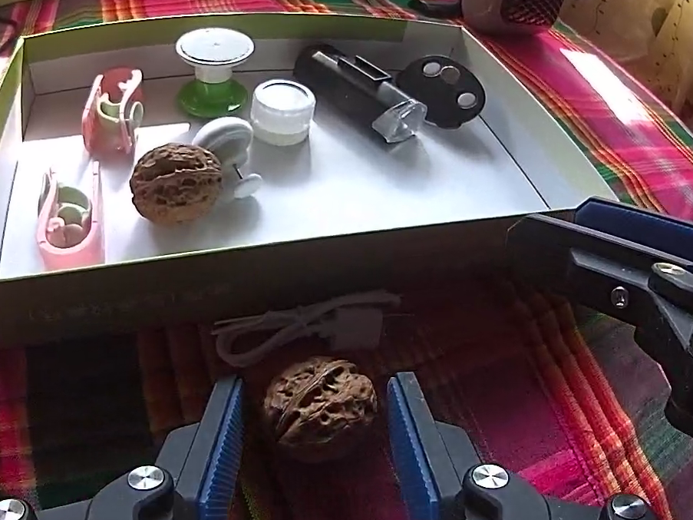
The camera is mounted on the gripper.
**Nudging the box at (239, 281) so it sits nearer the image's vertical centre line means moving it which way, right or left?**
right

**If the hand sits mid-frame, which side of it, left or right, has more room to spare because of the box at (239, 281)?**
right

